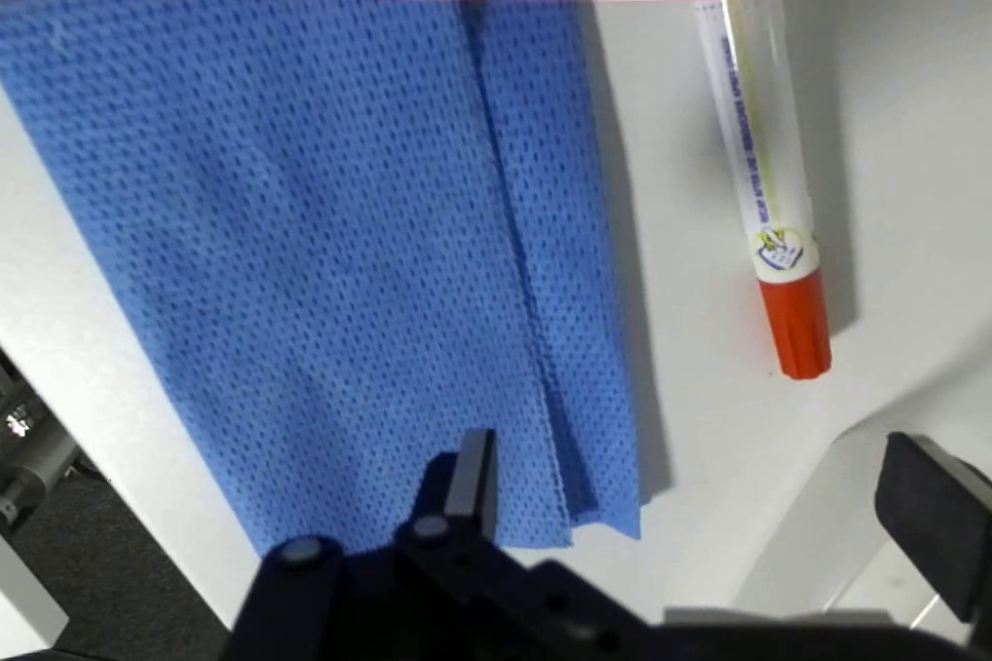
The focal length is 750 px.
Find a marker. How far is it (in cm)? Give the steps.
Pixel: (746, 49)
Endpoints: (736, 192), (805, 182)
Size in the image = √((805 − 736)² + (192 − 182)²) = 70 px
True size ≈ 1.8 cm
Distance = focal length × true size ÷ size in the image = 750 × 1.8 ÷ 70 = 19.3 cm
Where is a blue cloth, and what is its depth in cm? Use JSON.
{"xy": [321, 155], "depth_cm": 18.7}
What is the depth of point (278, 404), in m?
0.221
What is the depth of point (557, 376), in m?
0.233
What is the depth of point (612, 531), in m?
0.274
